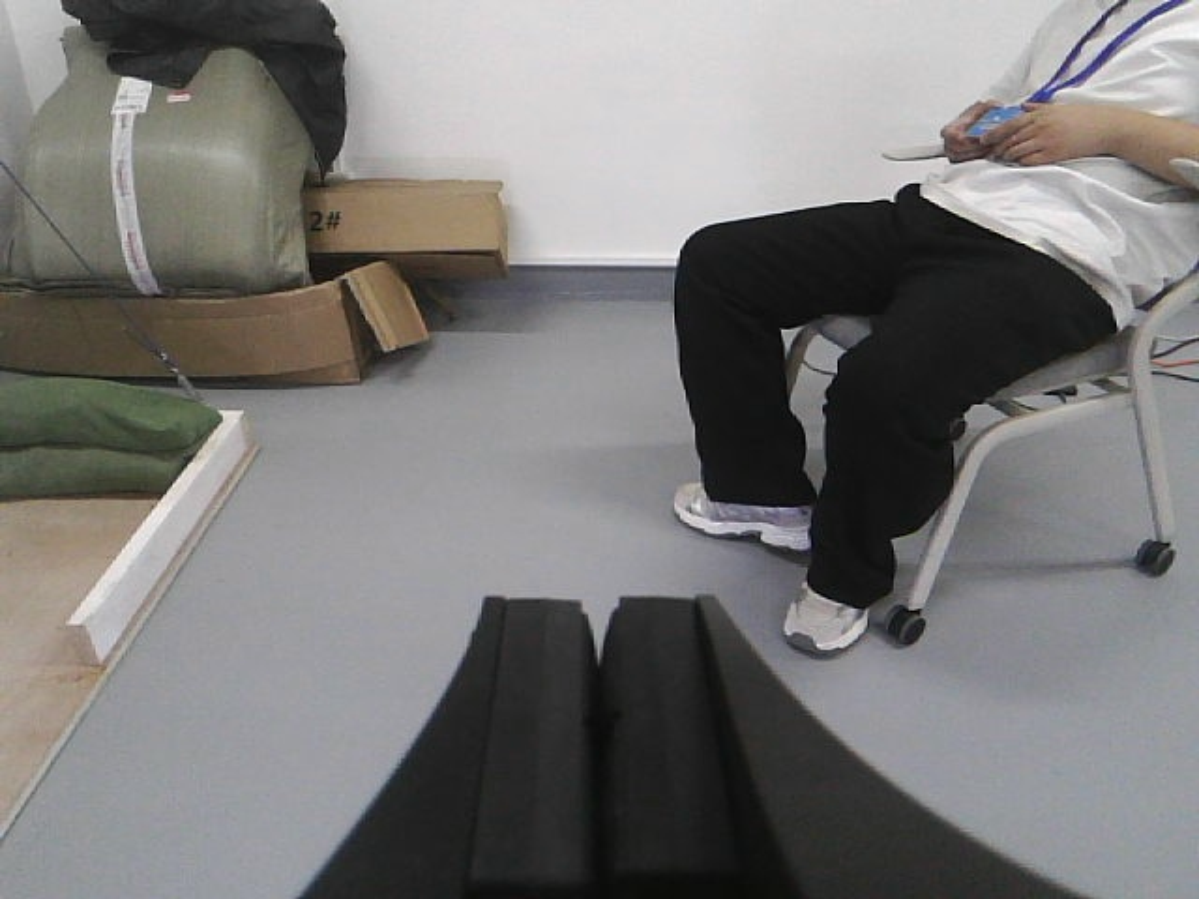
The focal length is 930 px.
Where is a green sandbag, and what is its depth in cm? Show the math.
Position in the image: (44, 411)
Edge pixels: (108, 449), (111, 382)
Apparent size = √((111 - 108)² + (449 - 382)²) = 67 px
Actual size ≈ 13.1 cm
Depth = focal length · actual size / apparent size = 930 · 13.1 / 67 = 181.8 cm
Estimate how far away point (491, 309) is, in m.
2.615
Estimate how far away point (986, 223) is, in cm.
126.6
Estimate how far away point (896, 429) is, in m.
1.168
